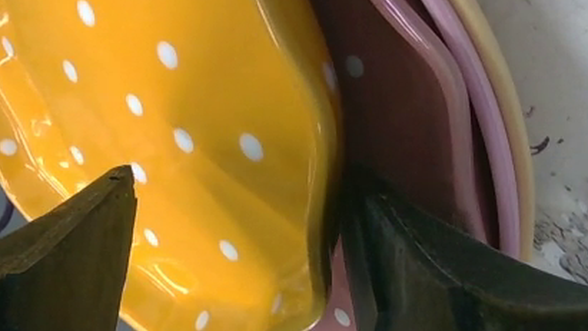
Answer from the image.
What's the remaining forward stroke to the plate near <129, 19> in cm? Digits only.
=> 4.1
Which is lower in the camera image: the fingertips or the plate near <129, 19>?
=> the fingertips
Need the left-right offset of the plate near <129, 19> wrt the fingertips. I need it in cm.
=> left 3.2
